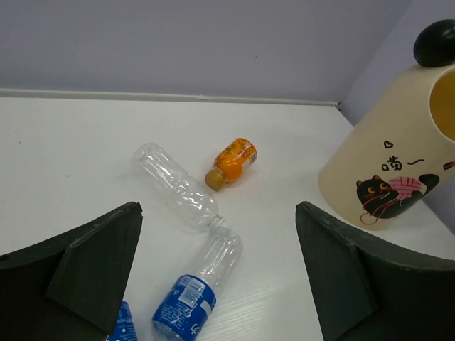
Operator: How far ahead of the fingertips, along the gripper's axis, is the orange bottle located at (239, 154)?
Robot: 29.7 cm
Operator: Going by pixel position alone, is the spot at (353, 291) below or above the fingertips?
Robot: below
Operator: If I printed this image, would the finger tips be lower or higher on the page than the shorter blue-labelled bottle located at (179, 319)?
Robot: higher
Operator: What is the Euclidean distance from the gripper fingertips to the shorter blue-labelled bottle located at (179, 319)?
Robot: 24.7 cm
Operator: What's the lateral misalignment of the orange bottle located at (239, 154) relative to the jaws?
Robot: 2.6 cm right
